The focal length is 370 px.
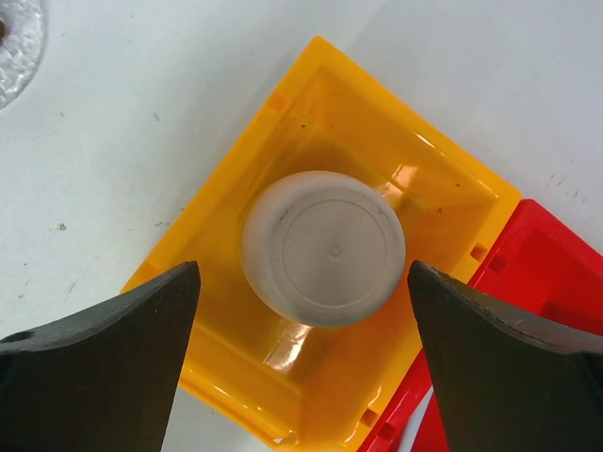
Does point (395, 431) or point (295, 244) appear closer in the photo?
point (295, 244)

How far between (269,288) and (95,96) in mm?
179

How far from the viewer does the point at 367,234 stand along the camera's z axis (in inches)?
5.13

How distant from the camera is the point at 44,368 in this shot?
6.2 cm

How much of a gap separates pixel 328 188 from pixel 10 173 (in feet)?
0.67

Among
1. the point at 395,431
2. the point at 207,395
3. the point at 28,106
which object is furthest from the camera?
the point at 28,106

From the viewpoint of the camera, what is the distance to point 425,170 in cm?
18.8

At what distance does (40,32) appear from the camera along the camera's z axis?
0.22 m

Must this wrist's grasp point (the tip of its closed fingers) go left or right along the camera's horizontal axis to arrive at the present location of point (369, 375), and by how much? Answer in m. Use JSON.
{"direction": "right", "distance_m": 0.031}

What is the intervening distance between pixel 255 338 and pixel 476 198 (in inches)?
5.92

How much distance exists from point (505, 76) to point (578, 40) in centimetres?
6.2

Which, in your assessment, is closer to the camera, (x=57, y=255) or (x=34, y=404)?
(x=34, y=404)

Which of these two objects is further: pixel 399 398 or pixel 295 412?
pixel 295 412

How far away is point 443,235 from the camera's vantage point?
0.19m

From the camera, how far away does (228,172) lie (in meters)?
0.15

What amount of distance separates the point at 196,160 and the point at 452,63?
182 millimetres

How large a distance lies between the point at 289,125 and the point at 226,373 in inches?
5.26

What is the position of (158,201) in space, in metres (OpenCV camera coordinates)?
(-0.090, -0.016, 0.226)

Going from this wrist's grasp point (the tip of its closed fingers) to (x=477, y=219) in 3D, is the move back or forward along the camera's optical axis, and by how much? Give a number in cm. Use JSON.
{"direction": "forward", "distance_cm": 2.3}

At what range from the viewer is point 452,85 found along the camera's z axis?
24.7 cm

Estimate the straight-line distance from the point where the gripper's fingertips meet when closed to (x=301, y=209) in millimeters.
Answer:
32

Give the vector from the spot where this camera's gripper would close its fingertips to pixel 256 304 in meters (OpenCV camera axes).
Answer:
(-0.029, 0.031, 0.081)

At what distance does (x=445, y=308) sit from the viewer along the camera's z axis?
11.2 centimetres

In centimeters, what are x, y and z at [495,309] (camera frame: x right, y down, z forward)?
(4.8, 2.1, 9.3)

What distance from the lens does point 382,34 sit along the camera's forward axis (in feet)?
0.79

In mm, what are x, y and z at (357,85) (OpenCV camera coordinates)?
(23, -63, 162)

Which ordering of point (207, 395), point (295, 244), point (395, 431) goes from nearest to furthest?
point (295, 244), point (395, 431), point (207, 395)
